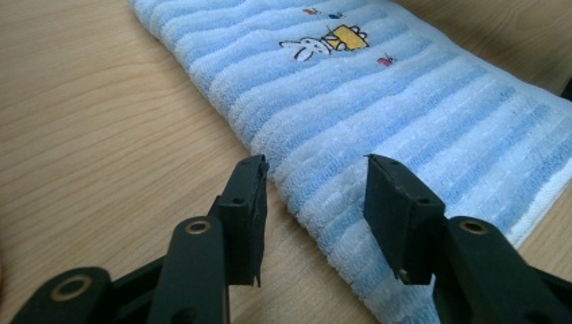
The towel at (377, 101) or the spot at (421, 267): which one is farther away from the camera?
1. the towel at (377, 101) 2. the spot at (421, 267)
1

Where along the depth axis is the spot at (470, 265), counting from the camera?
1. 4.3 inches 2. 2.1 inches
2

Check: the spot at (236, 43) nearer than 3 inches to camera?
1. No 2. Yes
1

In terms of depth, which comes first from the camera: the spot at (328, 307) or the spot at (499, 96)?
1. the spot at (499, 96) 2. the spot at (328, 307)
2

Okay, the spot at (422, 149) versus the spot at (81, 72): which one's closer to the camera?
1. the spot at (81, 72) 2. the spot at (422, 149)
2

